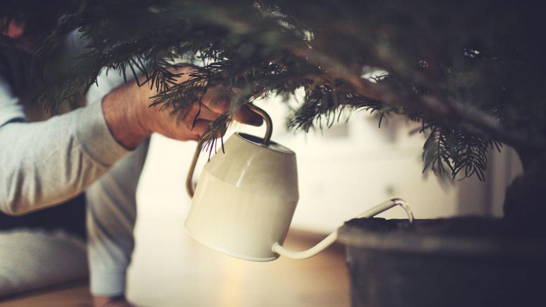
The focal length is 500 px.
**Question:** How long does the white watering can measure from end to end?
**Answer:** 276 mm.

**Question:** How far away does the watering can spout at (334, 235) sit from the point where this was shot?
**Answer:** 520 mm.

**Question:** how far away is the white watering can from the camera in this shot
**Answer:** 589 mm.

